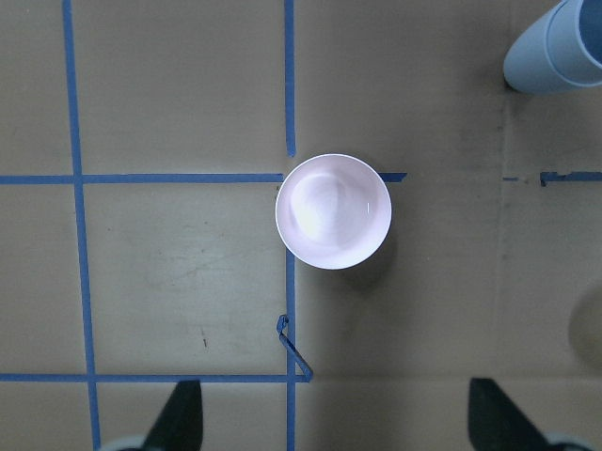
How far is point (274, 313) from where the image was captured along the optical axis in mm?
510

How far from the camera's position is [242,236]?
1.635ft

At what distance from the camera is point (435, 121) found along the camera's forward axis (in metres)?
0.478

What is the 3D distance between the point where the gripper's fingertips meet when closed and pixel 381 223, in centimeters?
31.0

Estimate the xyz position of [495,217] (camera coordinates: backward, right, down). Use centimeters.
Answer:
(-49.1, 21.4, -0.8)

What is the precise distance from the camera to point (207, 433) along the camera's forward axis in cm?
53.3

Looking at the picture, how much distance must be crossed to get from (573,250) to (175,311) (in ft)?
1.523

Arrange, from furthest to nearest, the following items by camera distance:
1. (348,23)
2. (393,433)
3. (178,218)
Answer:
(393,433) → (178,218) → (348,23)

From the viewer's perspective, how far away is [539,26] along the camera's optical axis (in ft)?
1.256

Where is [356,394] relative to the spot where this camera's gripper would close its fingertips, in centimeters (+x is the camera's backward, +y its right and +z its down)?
(-36.2, 5.0, 14.5)

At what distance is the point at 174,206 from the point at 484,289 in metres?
0.369

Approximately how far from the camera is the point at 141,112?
0.480 m

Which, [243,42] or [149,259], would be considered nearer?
[243,42]

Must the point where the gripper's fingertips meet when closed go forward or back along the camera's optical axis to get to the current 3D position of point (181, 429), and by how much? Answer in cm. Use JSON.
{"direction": "back", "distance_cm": 3.9}

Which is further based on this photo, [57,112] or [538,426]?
[538,426]

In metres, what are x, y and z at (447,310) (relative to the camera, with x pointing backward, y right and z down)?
(-0.506, 0.165, 0.100)

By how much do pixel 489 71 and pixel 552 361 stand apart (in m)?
0.343

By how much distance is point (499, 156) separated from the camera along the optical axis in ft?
1.580

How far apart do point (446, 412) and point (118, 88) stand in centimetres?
53.3

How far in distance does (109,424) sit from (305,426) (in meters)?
0.240

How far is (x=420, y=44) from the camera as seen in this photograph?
466 millimetres

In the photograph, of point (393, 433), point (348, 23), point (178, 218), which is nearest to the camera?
point (348, 23)

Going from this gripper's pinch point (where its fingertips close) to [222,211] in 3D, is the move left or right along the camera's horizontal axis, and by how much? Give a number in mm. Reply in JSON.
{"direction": "left", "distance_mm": 106}

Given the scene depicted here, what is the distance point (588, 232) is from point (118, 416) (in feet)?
1.952

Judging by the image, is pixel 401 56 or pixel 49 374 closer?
pixel 401 56

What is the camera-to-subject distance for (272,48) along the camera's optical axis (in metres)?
0.469

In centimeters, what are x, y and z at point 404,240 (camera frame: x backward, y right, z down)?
(-49.6, 11.4, 1.7)
